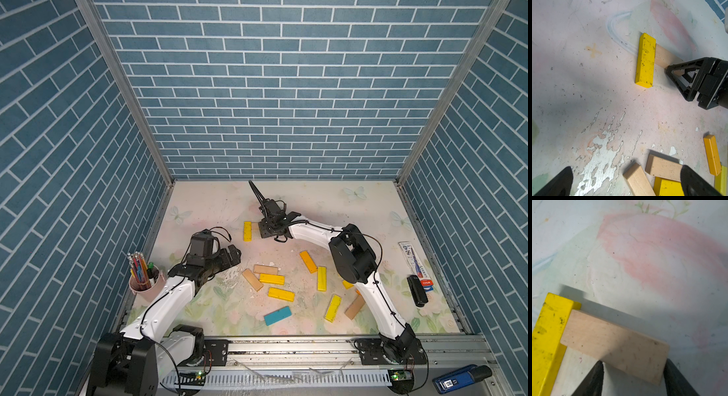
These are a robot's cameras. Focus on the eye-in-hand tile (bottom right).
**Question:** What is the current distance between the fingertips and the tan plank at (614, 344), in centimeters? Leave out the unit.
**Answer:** 2.4

